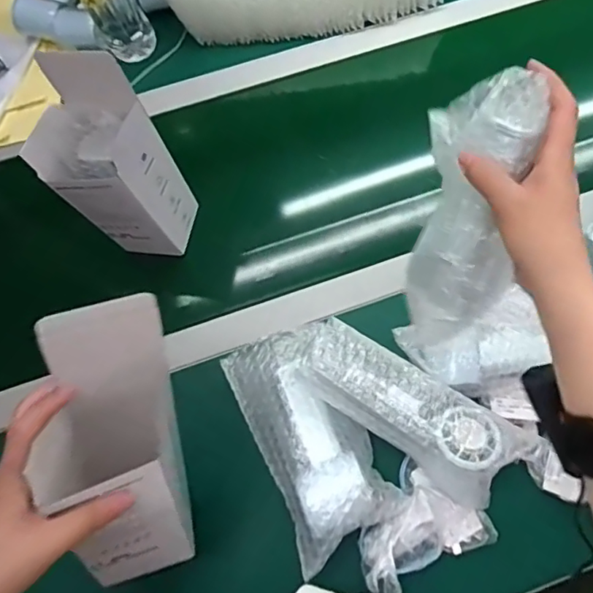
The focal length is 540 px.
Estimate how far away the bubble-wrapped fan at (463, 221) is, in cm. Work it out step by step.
Edges: (494, 73), (460, 331)
True span: about 17.8 cm
Span in the image = sqrt((494 - 460)^2 + (331 - 73)^2) = 260 px
Distance = focal length * true span / span in the image = 540 * 17.8 / 260 = 37.0 cm
